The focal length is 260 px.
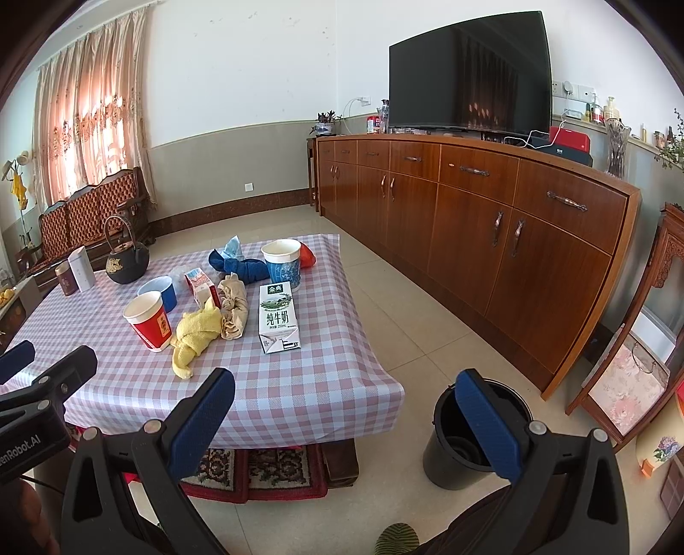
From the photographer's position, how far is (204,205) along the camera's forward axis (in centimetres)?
241.5

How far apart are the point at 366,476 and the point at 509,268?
2.650 feet

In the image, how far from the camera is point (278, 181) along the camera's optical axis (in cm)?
263.2

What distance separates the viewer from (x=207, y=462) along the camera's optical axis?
0.483m

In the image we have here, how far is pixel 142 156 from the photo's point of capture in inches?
70.50

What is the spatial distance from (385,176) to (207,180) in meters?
1.996

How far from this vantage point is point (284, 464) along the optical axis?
1.695ft

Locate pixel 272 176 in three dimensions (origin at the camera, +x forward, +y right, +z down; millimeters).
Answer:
(2573, -781, -1283)

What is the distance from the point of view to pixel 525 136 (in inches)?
29.09

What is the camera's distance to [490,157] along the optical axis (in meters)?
0.720

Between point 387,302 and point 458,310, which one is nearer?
point 458,310

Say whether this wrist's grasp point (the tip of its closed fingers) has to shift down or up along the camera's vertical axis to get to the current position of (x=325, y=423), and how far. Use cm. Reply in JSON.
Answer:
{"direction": "down", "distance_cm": 13.3}

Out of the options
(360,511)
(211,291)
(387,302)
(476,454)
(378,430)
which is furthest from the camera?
(387,302)

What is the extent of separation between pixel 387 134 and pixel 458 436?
1.386m

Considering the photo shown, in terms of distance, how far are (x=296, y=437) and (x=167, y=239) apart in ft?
8.913

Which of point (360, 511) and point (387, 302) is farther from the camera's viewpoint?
point (387, 302)

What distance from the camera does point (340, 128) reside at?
2.334 metres

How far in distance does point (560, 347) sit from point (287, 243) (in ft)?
2.876

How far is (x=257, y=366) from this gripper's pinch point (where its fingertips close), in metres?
0.241

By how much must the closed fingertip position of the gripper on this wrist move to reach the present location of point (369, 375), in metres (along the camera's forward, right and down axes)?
(0.202, 0.030, 0.069)

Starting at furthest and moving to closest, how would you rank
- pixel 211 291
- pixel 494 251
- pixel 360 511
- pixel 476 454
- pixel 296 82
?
pixel 296 82 > pixel 494 251 > pixel 476 454 > pixel 360 511 > pixel 211 291

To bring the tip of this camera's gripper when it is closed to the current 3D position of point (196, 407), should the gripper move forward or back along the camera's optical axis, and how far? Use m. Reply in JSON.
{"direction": "back", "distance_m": 0.052}

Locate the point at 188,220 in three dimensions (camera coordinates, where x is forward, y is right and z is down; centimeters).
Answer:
(239.5, -169.2, -79.7)

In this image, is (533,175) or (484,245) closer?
(533,175)

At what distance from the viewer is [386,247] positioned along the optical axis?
154.9cm

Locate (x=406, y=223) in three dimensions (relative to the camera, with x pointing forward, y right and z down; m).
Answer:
(1.296, 0.316, -0.367)

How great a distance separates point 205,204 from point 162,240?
610 mm
